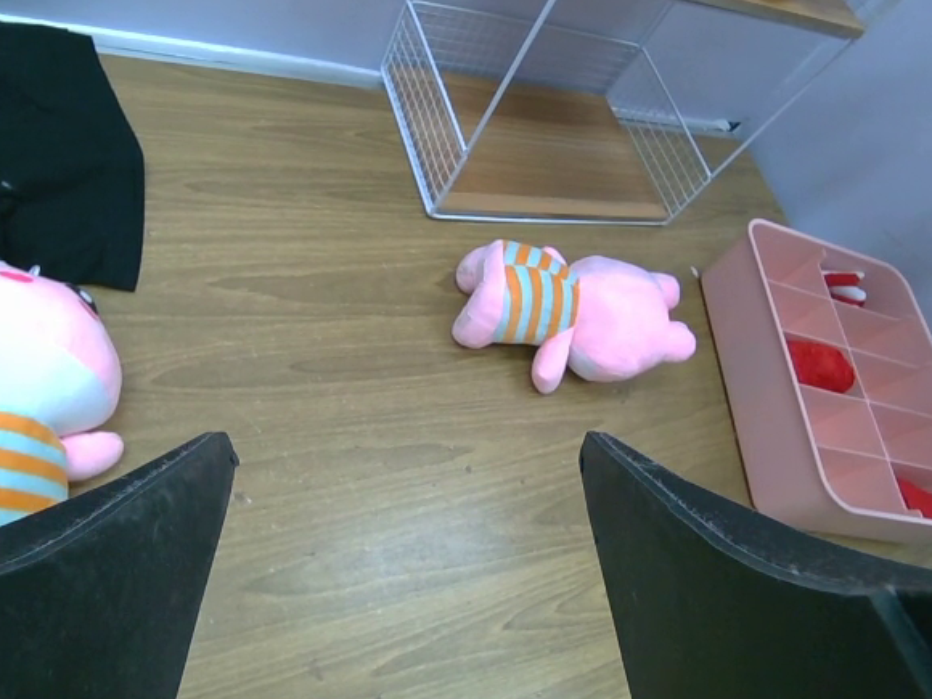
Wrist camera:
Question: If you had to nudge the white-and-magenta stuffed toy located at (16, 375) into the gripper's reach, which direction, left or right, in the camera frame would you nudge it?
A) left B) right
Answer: B

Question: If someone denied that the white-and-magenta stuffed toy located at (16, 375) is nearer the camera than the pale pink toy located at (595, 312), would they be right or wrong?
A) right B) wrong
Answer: B

